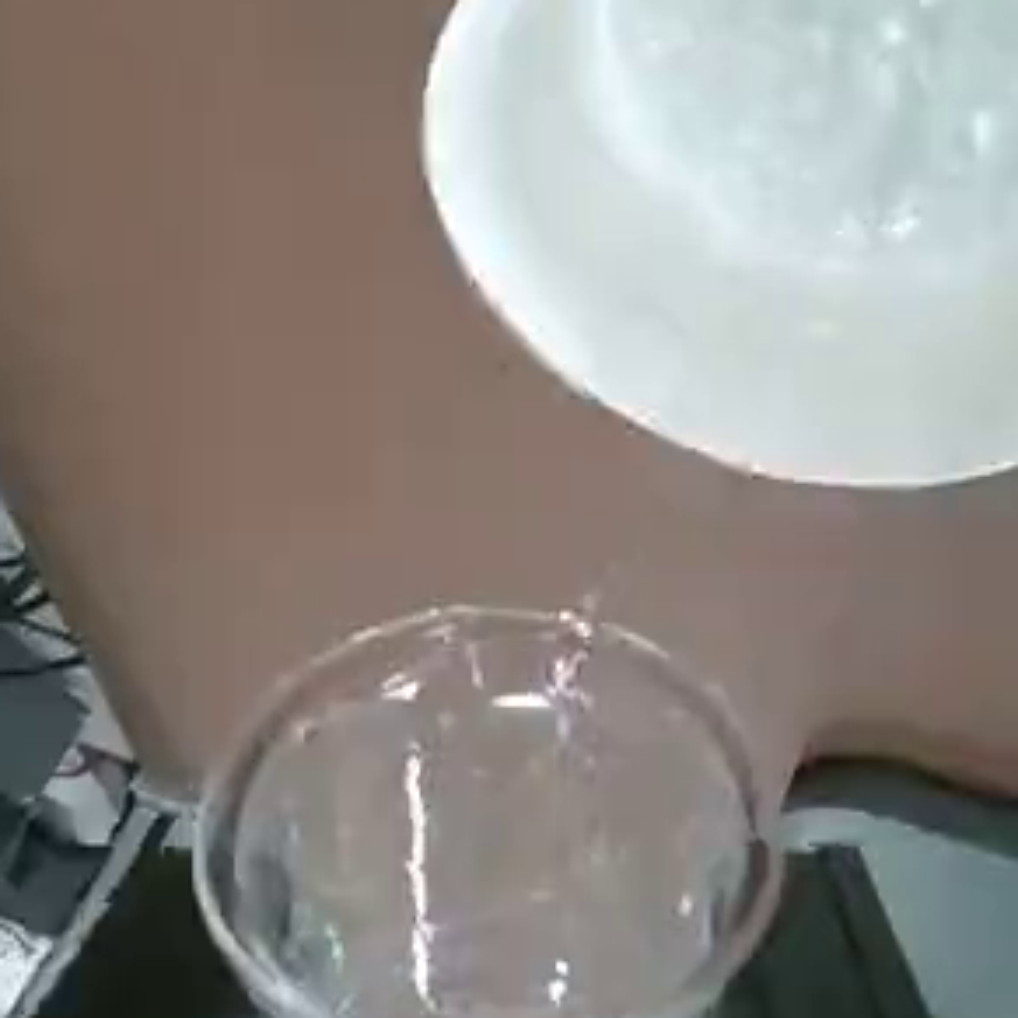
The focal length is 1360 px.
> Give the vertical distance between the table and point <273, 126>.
0 inches.
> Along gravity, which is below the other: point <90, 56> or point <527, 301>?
Point <90, 56>.
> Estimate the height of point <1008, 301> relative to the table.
1 inch.
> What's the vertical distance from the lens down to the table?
8 inches.
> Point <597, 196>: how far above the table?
1 inch.
